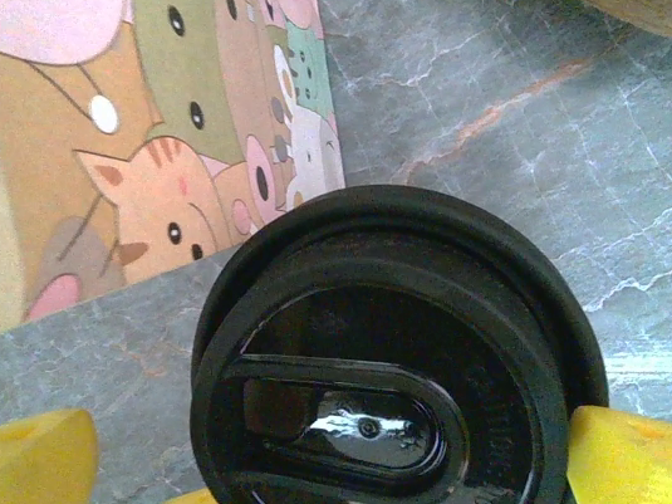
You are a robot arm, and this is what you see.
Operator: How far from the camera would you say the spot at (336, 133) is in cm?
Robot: about 20.5 cm
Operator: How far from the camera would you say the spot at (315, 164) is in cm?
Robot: about 17.4 cm
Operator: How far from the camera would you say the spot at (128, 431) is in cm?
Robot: about 26.7 cm
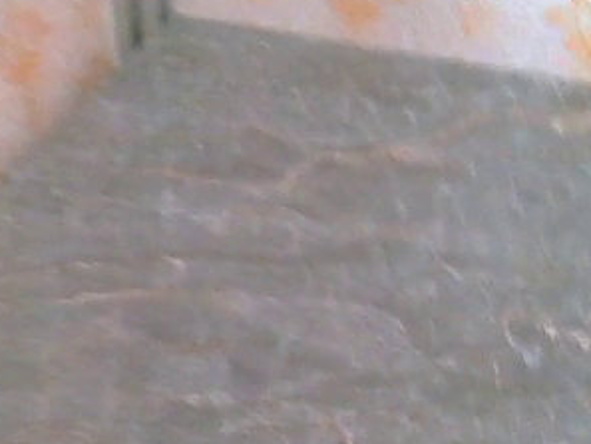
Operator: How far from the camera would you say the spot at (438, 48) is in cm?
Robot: about 51.7 cm
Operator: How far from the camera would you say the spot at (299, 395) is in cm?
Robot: about 30.0 cm
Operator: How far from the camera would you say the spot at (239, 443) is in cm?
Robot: about 28.1 cm
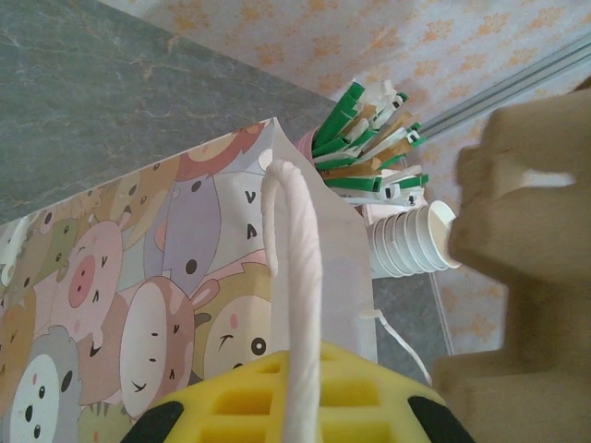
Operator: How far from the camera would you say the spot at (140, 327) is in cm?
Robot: about 15.0 cm
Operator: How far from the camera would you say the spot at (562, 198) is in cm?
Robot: about 13.1 cm
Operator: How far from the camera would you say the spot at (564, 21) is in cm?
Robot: about 63.1 cm
